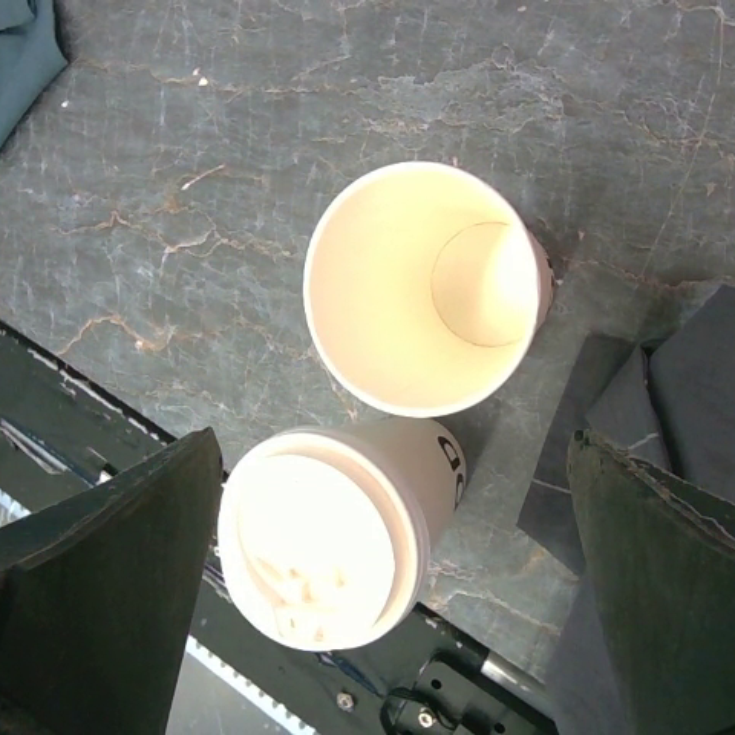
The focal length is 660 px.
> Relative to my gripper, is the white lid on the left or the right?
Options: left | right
left
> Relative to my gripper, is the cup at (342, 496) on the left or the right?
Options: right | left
left
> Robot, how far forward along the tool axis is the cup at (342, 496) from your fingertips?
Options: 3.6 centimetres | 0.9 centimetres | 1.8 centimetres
3.6 centimetres
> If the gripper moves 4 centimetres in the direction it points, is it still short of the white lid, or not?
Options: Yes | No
No
